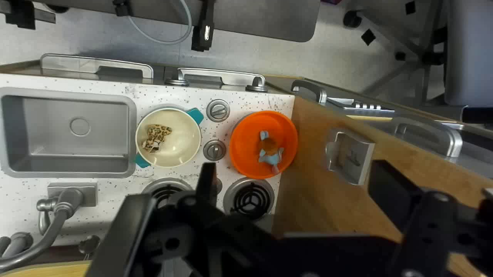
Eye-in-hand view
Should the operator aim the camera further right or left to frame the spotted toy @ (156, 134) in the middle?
left
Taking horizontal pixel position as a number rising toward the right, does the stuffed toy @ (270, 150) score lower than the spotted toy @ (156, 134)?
no
